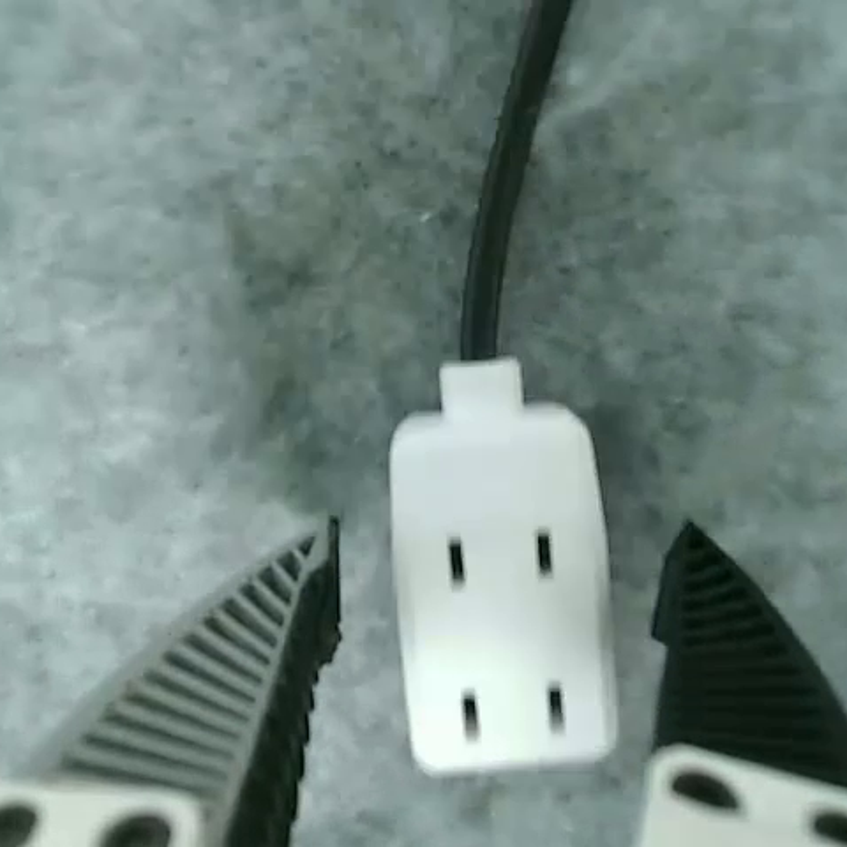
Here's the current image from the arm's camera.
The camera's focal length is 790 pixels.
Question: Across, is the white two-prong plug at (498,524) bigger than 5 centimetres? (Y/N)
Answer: N

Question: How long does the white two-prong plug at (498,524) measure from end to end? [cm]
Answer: around 5.7 centimetres

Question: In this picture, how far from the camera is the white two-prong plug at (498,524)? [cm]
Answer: around 10.6 centimetres

